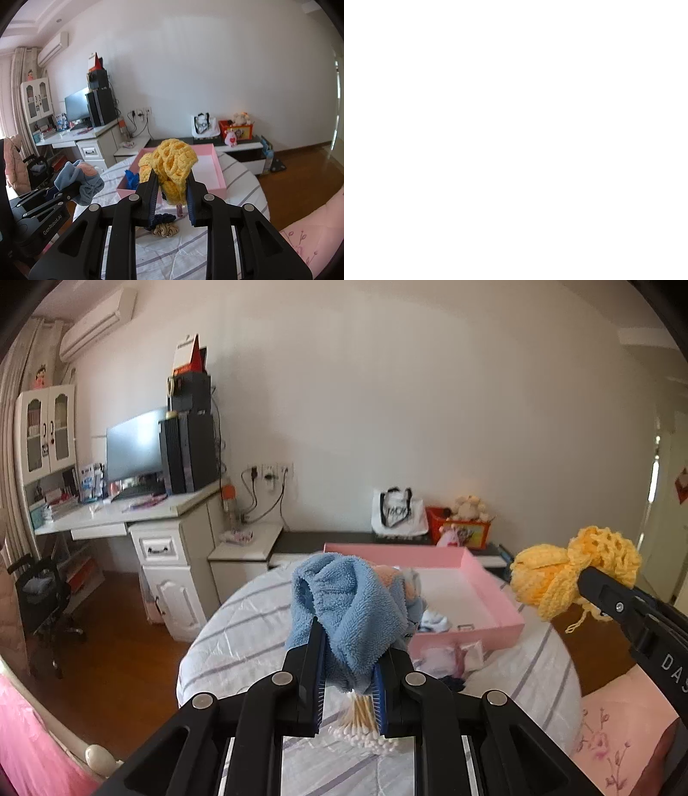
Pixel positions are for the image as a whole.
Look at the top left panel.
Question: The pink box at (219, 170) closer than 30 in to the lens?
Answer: Yes

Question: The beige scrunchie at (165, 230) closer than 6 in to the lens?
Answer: No

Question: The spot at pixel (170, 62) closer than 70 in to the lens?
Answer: Yes

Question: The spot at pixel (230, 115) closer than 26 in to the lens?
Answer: No

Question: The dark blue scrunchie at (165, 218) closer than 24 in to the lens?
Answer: Yes

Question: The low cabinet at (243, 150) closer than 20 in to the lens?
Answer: No

